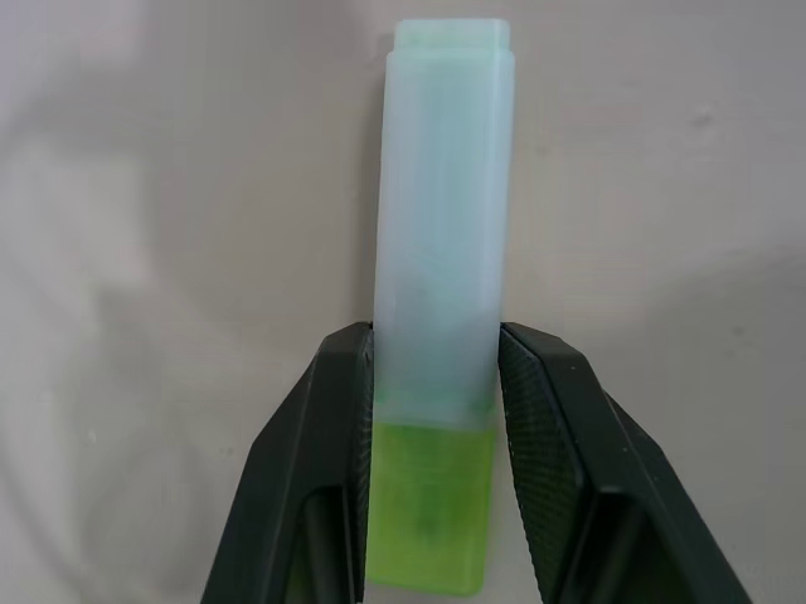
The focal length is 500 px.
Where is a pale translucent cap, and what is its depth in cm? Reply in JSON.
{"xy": [440, 341], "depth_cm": 9.3}
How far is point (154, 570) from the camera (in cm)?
13.2
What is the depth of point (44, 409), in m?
0.134
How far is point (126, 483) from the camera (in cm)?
13.2
